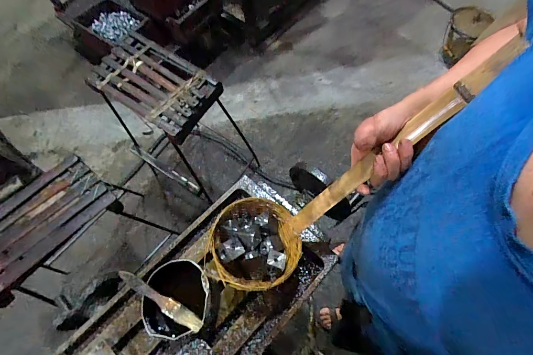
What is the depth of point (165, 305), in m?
0.427
